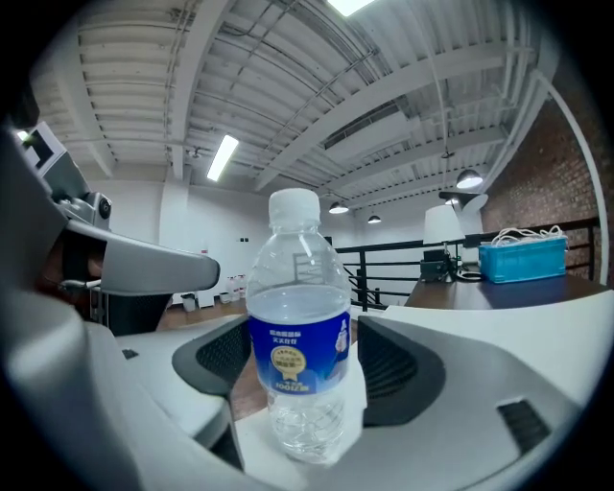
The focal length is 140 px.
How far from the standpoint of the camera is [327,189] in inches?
145.66

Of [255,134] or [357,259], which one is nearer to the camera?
[255,134]

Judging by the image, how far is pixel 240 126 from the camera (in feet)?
5.531

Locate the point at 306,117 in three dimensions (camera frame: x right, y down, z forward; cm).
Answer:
(-0.2, -183.3, 170.0)

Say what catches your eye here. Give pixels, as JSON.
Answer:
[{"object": "bottle", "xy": [297, 346]}]

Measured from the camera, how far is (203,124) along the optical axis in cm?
146.5

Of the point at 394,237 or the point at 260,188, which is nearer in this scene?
the point at 260,188

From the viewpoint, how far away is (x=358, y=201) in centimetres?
474.3

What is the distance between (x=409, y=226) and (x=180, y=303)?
6541 mm

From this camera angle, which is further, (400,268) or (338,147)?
(400,268)

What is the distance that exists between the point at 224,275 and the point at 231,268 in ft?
0.673

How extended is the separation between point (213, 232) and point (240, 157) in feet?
5.306

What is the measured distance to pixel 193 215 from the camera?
250.3 cm

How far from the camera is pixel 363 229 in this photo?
5.450m

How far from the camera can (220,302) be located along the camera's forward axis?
2731 millimetres

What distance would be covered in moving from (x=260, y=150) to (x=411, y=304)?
2.934 meters

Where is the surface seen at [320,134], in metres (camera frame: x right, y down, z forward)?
(0.206, -1.586, 1.800)

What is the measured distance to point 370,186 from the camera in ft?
12.997
